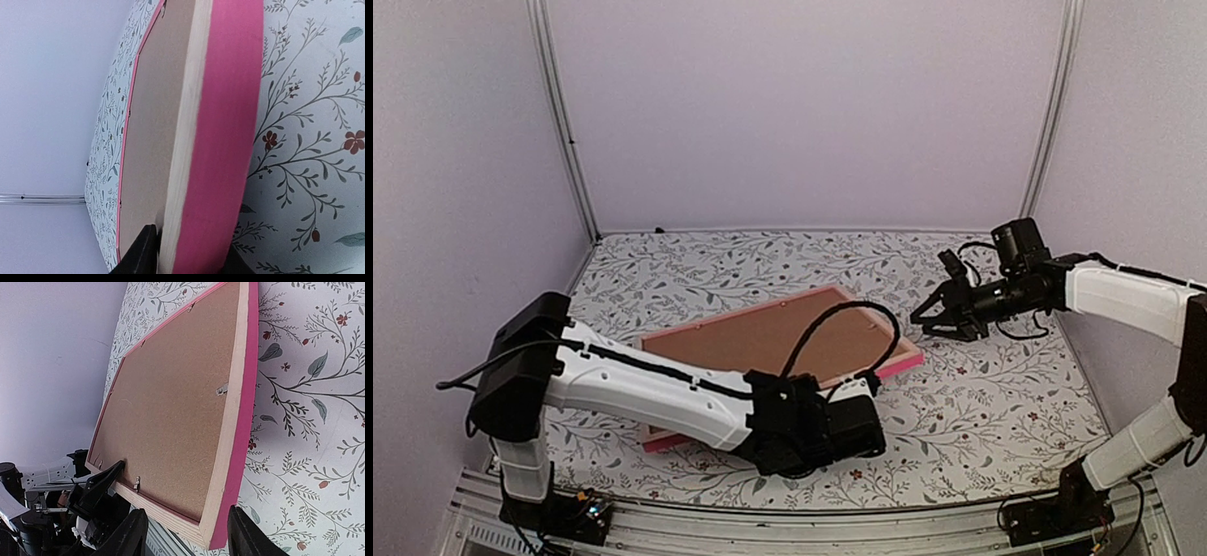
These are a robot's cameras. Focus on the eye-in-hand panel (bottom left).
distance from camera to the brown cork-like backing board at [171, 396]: 0.238 m.
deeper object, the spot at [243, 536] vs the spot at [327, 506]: The spot at [327, 506].
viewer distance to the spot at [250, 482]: 0.227 m.
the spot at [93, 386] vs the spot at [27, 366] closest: The spot at [27, 366].
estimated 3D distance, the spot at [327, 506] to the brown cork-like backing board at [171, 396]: 0.220 m.
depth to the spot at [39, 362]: 0.586 m.
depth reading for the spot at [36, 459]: 0.669 m.
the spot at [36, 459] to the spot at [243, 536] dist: 0.909 m.
